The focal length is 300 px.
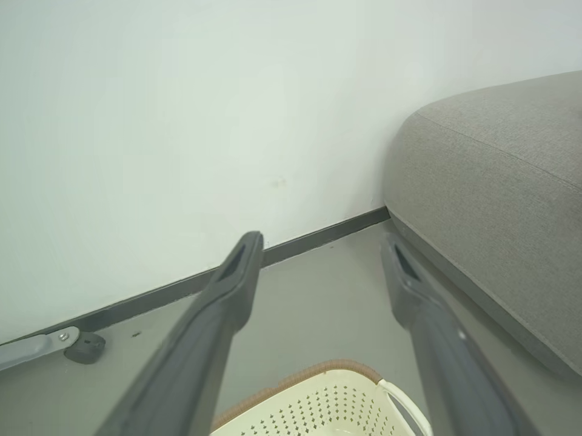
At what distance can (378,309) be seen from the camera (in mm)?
599

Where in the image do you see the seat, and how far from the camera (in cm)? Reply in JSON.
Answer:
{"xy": [535, 212], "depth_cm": 36.2}

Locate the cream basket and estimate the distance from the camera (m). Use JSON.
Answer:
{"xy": [322, 367], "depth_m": 0.372}

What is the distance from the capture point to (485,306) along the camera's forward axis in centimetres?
48.8

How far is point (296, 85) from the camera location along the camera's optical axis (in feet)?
1.739

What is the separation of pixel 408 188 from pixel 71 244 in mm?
630

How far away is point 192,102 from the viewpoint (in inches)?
19.08

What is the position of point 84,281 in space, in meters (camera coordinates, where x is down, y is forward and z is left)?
(0.120, 0.574, 0.388)

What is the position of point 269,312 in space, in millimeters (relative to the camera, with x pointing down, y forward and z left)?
(202, 625, 45)

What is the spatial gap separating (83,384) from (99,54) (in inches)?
22.02

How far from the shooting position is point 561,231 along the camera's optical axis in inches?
13.24

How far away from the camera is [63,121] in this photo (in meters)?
0.435

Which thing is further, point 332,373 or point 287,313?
point 287,313

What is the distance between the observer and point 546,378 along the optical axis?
44.1 centimetres

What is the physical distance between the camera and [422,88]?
24.76 inches

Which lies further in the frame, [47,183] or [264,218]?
[264,218]

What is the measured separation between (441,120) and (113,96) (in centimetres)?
53.0

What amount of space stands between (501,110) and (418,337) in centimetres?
54.5

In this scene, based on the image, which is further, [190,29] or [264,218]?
[264,218]
